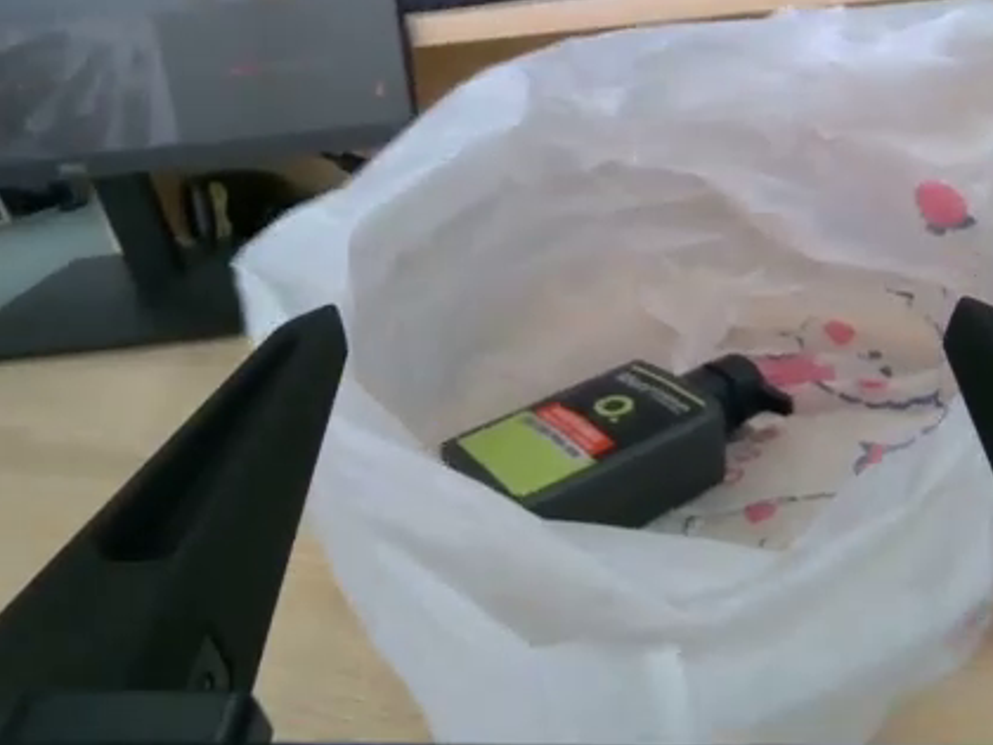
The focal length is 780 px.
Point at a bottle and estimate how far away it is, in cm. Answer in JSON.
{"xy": [606, 455], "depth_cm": 28.3}
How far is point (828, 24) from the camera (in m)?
0.366
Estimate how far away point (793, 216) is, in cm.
39.6
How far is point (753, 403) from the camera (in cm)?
33.3
